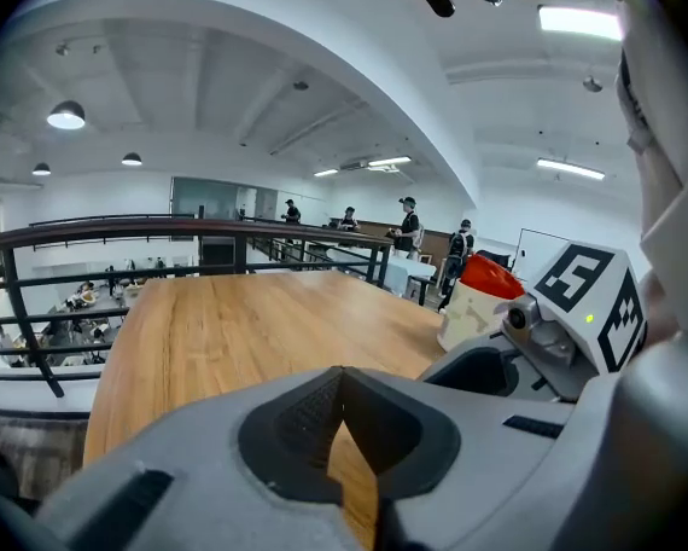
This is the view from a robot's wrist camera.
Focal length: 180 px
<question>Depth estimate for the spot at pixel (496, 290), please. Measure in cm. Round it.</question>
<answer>About 37 centimeters.</answer>
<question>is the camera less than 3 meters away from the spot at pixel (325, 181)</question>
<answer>No.</answer>
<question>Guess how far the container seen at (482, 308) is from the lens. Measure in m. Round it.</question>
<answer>About 0.39 meters.</answer>
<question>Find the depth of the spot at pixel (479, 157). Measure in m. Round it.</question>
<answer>About 3.20 meters.</answer>
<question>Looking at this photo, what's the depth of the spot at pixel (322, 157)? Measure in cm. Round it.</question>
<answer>About 576 centimeters.</answer>
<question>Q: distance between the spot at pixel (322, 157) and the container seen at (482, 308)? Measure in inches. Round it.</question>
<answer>About 272 inches.</answer>
